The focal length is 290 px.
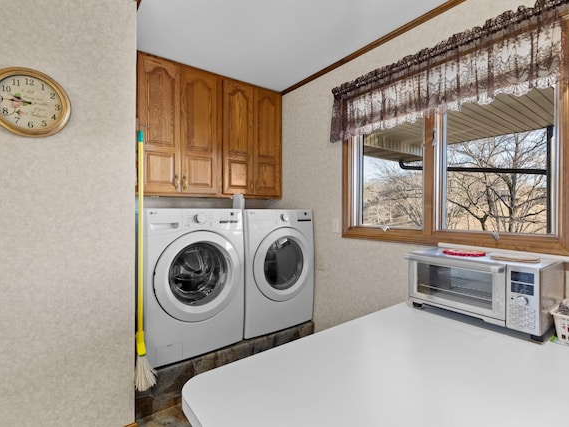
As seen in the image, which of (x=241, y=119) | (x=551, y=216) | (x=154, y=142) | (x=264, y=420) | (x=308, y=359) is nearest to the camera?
(x=264, y=420)

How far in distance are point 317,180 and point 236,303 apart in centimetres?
119

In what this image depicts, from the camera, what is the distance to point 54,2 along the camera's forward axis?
134 cm

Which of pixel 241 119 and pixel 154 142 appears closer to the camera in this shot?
pixel 154 142

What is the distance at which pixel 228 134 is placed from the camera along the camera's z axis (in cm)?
250

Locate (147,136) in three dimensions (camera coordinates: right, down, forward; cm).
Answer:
(-99, -56, 208)

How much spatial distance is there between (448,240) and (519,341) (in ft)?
2.16

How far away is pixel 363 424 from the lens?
637mm

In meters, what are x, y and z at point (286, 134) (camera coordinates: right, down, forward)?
(0.01, -0.75, 2.80)

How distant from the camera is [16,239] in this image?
127cm

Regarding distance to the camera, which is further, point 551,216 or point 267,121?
point 267,121

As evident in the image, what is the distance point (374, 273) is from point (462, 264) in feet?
2.56

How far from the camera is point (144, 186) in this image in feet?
6.78

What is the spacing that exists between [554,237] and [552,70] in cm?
72

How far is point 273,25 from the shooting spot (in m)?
1.84

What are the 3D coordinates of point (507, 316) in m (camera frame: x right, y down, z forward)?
(0.85, 0.40, 1.17)

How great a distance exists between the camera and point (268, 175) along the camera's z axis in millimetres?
2783

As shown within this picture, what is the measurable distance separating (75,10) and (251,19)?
3.04 ft

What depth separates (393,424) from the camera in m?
0.64

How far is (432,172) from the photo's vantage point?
182cm

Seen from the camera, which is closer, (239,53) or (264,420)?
(264,420)

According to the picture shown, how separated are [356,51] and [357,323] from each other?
188 centimetres

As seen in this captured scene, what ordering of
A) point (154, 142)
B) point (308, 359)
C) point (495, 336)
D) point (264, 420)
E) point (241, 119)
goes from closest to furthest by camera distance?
point (264, 420)
point (308, 359)
point (495, 336)
point (154, 142)
point (241, 119)
